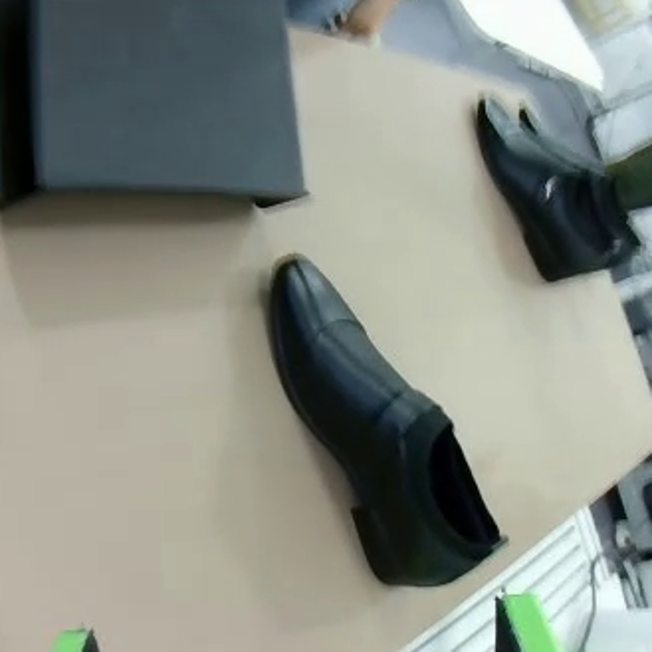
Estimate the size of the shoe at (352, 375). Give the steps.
Real size ≈ 26.8 cm
Opposite edges: (294, 255), (452, 579)
Size in the image = sqrt((452 - 294)^2 + (579 - 255)^2) = 360 px
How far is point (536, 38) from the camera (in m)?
1.206
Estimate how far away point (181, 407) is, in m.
0.477
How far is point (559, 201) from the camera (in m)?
0.810
